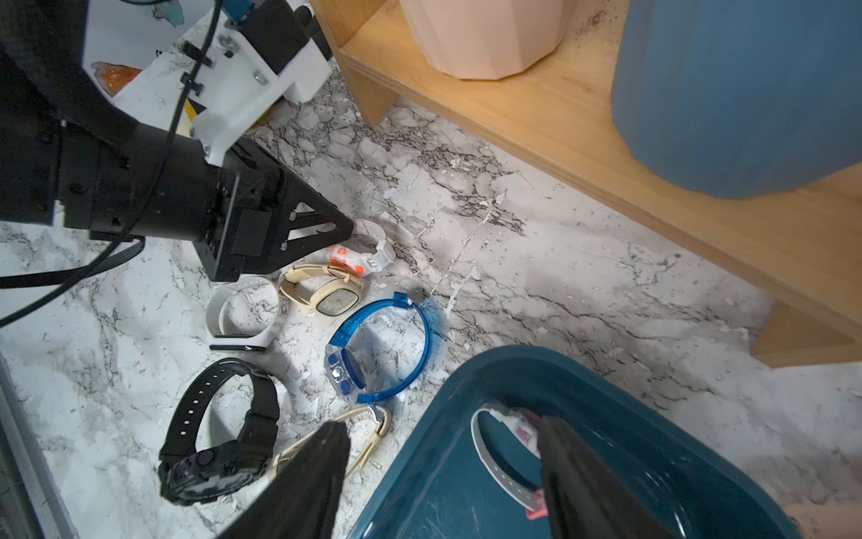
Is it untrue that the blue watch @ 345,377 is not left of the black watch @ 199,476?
no
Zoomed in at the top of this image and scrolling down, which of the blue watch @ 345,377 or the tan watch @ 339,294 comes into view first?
the tan watch
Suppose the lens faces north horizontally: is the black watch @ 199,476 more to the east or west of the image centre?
west
